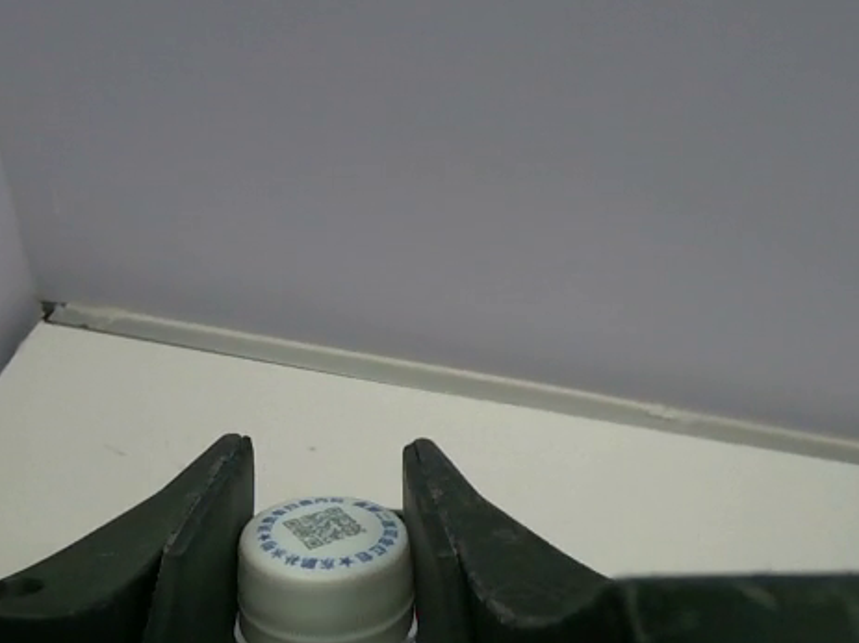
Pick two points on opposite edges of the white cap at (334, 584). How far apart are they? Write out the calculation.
True size ≈ 2.8 cm
Edge pixels: (238, 584), (412, 584)
Apparent size = 412 − 238 = 174 px
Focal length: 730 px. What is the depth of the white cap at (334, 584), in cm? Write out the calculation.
Distance from the camera = focal length × true size ÷ apparent size = 730 × 2.8 ÷ 174 = 11.7 cm
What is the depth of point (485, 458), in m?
0.624
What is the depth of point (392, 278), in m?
0.654
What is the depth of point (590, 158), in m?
0.553
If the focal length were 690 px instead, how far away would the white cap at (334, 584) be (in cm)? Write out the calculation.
Distance from the camera = focal length × true size ÷ apparent size = 690 × 2.8 ÷ 174 = 11.1 cm
